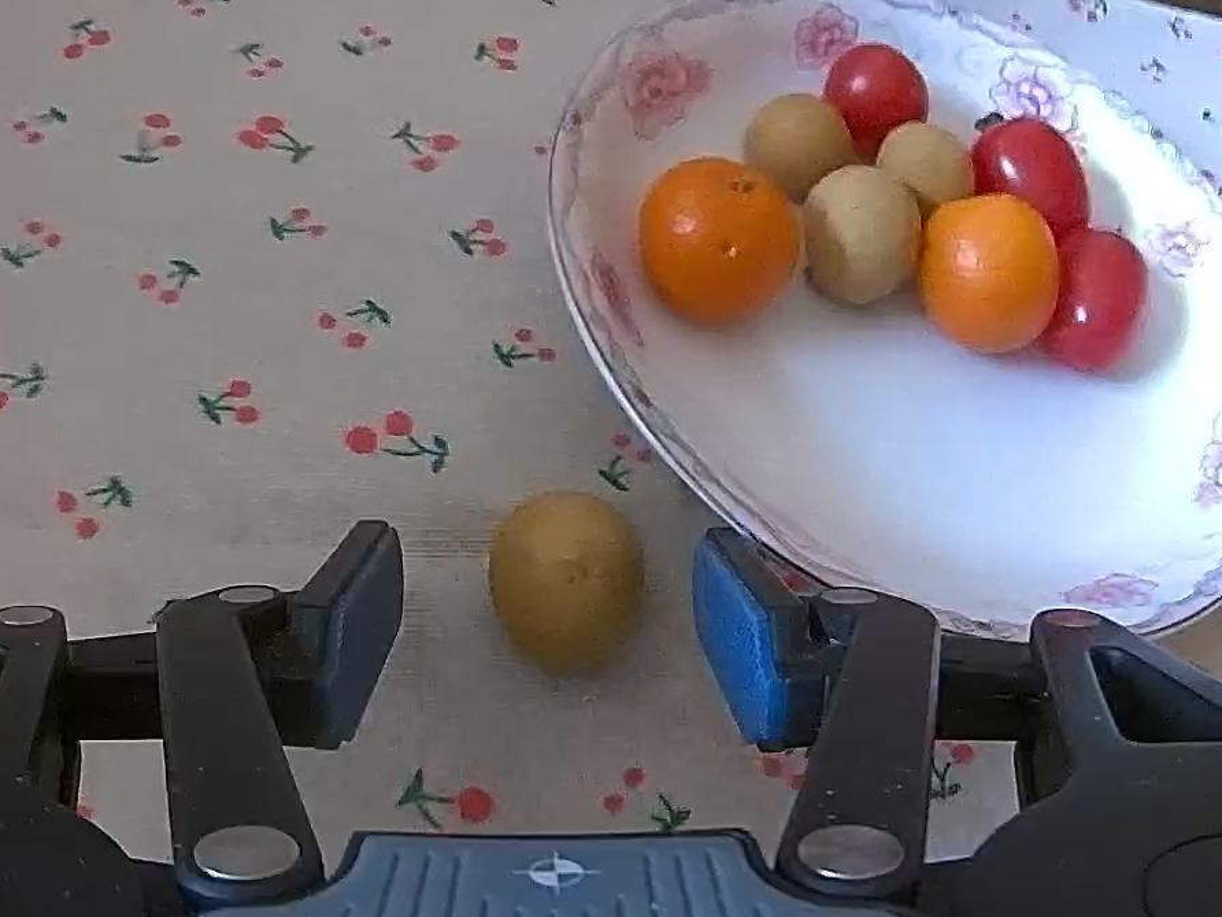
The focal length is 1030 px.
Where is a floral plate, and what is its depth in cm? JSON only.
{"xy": [1176, 566], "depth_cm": 17.6}
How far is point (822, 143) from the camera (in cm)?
23.2
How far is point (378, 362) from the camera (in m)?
0.208
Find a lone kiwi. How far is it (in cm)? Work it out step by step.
Pixel: (566, 596)
Opposite edges: (487, 585), (645, 585)
Apparent span = 645 - 487 = 158 px
True span ≈ 2.6 cm
Distance from the camera = focal length × true span / apparent span = 1030 × 2.6 / 158 = 16.9 cm
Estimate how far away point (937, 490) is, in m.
0.204
